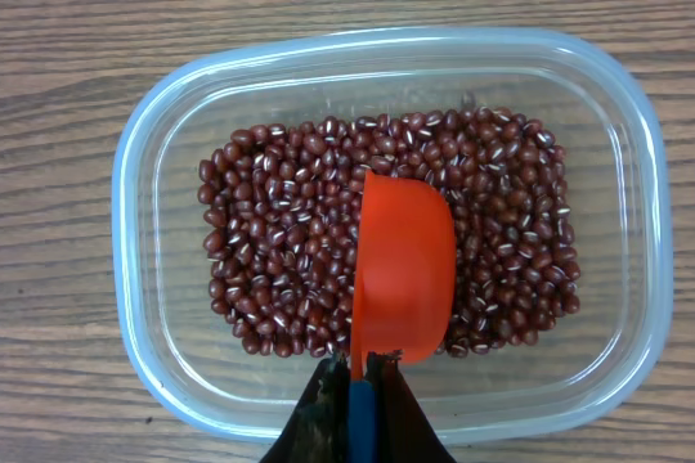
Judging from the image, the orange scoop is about 0.052 meters long.
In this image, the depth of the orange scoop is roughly 0.112 meters.
